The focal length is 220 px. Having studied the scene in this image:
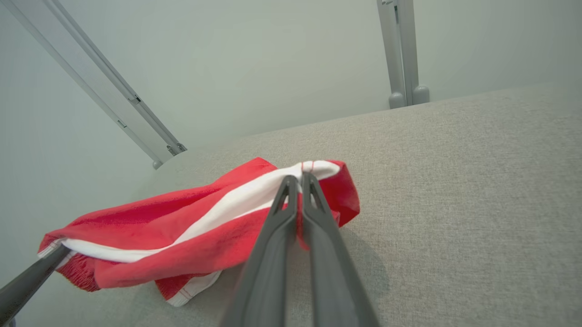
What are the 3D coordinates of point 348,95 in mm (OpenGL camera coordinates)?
(176, 203, -685)

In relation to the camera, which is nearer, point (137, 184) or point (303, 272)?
point (303, 272)

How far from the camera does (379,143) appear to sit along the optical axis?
0.31 meters

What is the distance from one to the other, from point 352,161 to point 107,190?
36.38 inches

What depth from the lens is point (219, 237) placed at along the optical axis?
0.13 meters

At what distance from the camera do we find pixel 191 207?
18.2cm

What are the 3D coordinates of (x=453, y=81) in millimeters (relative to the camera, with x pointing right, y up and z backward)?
(430, 214, -581)

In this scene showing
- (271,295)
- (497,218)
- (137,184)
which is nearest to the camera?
(271,295)

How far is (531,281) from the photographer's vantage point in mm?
143

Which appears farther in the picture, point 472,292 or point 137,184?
point 137,184

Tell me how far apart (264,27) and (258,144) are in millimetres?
380

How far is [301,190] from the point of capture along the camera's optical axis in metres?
0.10

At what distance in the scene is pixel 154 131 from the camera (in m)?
1.04

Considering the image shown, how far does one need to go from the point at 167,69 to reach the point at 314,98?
558 mm

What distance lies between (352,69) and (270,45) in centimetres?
24.9

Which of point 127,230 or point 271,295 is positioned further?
point 127,230

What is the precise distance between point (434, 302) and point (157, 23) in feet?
3.09

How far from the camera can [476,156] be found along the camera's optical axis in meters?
0.23

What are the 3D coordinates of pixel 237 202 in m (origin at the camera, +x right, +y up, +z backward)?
(-0.030, -0.023, -0.125)

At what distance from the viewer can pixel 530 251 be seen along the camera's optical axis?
0.506ft

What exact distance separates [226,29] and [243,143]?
402 mm

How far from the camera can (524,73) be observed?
518 mm

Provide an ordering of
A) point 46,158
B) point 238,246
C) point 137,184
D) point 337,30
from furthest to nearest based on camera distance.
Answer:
point 137,184 > point 46,158 > point 337,30 > point 238,246
